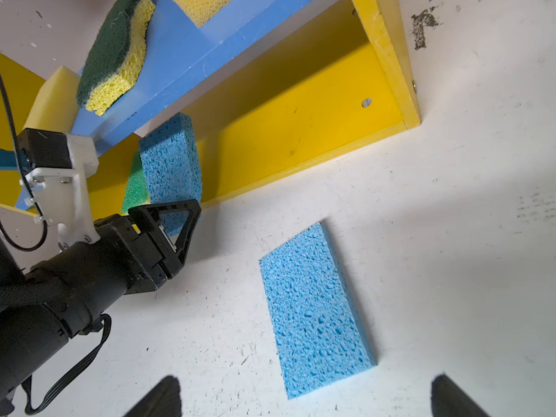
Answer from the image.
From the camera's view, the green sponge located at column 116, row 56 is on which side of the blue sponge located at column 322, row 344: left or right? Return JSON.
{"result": "left"}

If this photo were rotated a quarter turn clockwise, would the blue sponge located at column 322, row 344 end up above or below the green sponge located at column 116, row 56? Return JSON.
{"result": "below"}

